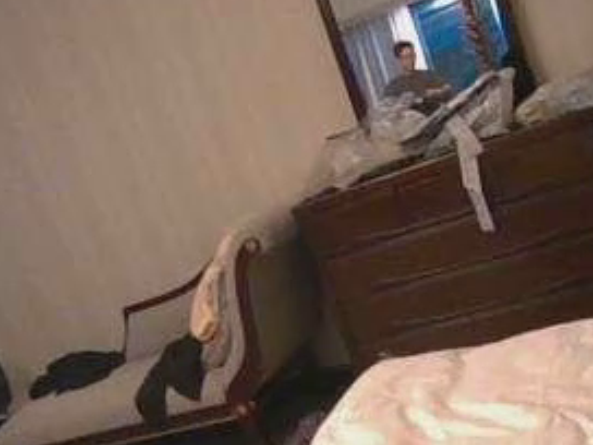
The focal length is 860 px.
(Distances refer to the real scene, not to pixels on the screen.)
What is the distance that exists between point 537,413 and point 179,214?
2957 mm

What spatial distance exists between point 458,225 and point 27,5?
228.0 centimetres

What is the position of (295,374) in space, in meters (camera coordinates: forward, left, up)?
(3.813, 0.004, -0.687)

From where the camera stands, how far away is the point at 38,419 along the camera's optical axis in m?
3.71

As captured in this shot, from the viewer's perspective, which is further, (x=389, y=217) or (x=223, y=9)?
(x=223, y=9)

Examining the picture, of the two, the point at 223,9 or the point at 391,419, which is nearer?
the point at 391,419

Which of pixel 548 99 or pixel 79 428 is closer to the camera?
pixel 548 99

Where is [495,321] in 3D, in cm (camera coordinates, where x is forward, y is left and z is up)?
(313.8, -74.3, -37.0)

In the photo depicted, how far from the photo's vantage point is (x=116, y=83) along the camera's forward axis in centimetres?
401.6

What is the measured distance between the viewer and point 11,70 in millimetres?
4181

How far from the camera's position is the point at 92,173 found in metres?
4.16

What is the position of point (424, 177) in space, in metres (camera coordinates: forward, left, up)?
(3.115, -0.461, 0.156)

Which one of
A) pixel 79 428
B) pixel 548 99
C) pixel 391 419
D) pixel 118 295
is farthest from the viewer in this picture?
pixel 118 295

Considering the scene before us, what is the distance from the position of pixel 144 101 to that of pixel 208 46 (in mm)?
403

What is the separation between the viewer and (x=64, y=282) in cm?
436.5

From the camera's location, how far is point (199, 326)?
331.4 centimetres

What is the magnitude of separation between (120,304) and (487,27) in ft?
7.14

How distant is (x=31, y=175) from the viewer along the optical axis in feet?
14.05

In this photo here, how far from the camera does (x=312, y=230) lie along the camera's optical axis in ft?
10.85

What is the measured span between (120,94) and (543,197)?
6.607 ft

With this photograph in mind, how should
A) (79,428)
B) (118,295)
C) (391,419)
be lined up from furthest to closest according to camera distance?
(118,295) → (79,428) → (391,419)

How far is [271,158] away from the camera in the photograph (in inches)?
151.23

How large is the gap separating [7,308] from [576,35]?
3088 millimetres
